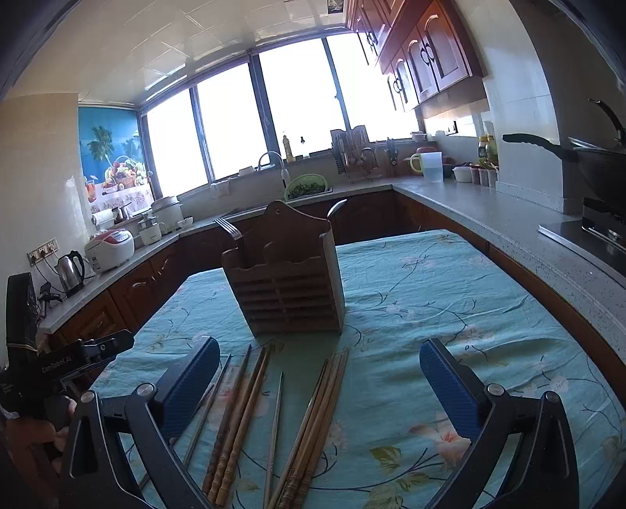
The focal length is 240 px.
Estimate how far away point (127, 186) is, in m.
1.617
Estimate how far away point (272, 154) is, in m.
1.878
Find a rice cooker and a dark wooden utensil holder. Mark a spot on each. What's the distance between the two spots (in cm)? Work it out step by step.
Rice cooker: at (114, 251), depth: about 96.6 cm
Dark wooden utensil holder: at (290, 289), depth: about 31.1 cm
Gap in the image plane: about 108.9 cm
Depth gap = 96.6 - 31.1 = 65.5 cm
Total distance = sqrt(gap in the image plane^2 + depth gap^2) = sqrt(108.9^2 + 65.5^2) = 127.1 cm
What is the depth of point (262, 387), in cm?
26.1
